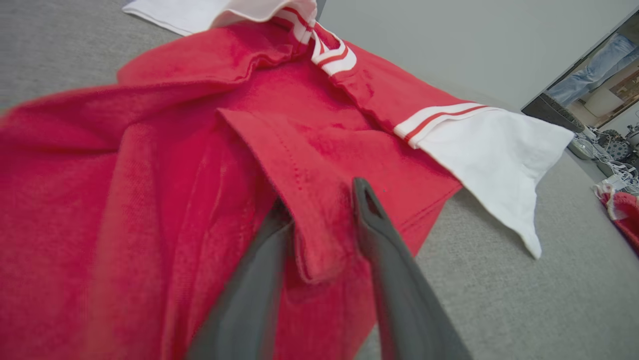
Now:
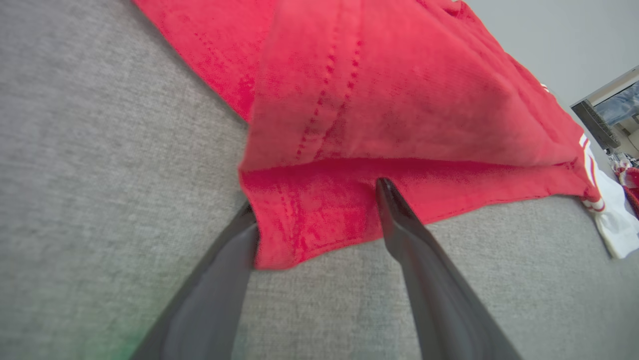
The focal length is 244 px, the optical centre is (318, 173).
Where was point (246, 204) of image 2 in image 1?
moved
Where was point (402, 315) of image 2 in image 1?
out of view
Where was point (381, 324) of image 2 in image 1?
out of view
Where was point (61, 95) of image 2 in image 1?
out of view
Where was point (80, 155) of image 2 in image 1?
out of view
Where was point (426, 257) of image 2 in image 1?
on the gripper
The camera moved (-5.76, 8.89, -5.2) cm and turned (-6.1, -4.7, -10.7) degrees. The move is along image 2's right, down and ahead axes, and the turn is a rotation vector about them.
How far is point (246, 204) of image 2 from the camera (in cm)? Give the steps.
Same point in image 1: it moved, so can't triangulate
Estimated depth ≈ 8.4 cm
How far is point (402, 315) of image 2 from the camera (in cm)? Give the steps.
Same point in image 1: out of view, so can't triangulate
Estimated depth ≈ 9.6 cm
